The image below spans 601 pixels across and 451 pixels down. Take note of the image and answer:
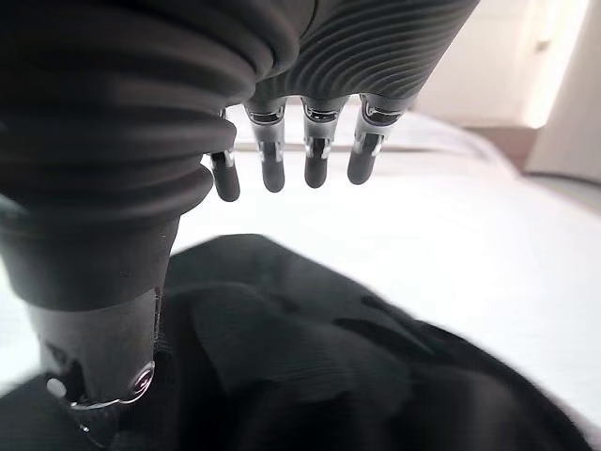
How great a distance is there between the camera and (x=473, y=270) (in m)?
0.271

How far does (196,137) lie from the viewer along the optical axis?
0.061 metres

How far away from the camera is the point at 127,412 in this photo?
9.4cm

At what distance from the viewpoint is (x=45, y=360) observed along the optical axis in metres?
0.074

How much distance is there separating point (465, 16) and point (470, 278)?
24.4cm

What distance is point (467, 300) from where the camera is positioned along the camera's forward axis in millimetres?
236

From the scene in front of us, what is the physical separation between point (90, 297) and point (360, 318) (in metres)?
0.171

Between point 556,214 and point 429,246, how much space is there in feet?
0.802

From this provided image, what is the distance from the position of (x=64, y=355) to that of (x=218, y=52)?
78mm

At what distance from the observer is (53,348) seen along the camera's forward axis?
72 millimetres

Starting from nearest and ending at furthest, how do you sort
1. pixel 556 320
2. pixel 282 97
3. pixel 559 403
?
pixel 282 97 < pixel 559 403 < pixel 556 320

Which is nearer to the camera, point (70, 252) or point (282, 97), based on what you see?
point (70, 252)

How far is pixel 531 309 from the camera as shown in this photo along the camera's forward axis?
0.227 meters

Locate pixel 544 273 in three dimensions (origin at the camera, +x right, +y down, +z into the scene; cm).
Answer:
(23.9, 3.2, 27.1)

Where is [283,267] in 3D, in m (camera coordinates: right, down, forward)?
(-0.002, 0.025, 0.260)

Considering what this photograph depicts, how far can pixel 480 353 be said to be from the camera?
182mm

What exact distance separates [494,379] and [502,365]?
0.013 m

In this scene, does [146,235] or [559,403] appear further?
[559,403]

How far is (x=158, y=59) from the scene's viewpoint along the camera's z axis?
0.047 m

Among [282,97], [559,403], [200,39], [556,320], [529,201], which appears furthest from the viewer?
[529,201]

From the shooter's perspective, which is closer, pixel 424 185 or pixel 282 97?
pixel 282 97

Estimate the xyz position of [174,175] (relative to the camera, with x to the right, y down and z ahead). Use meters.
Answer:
(-0.024, -0.014, 0.062)

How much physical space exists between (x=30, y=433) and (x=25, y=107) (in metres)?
0.151
